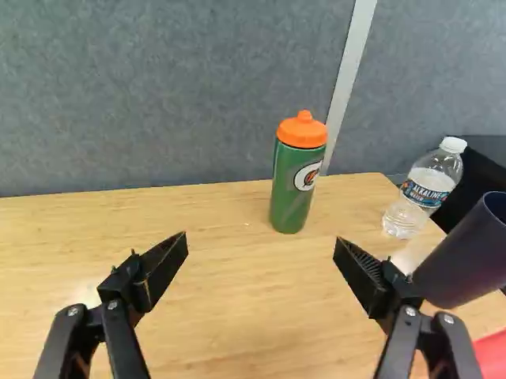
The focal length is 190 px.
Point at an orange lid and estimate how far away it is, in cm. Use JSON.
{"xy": [303, 132], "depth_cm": 25.0}
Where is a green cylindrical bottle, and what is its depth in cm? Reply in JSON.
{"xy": [299, 150], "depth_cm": 25.7}
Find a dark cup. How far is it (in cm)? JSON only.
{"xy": [464, 268], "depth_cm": 22.9}
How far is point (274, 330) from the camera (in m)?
0.256
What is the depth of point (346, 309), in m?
0.278
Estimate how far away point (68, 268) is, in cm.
31.0
